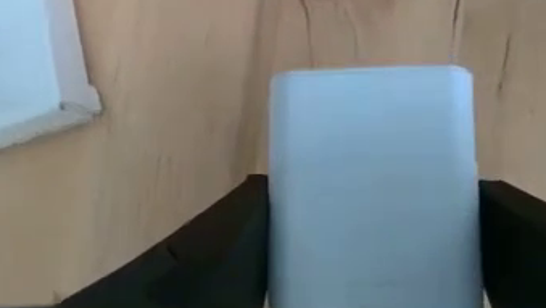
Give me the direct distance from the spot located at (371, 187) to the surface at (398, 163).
6 millimetres
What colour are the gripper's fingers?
The gripper's fingers are black.
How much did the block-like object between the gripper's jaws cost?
The photo can't show what it cost.
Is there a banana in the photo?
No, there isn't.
